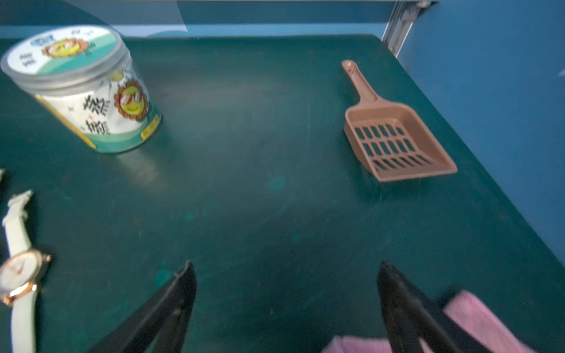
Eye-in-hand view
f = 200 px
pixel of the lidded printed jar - <82, 88>
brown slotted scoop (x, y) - <394, 143>
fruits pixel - Not in the image.
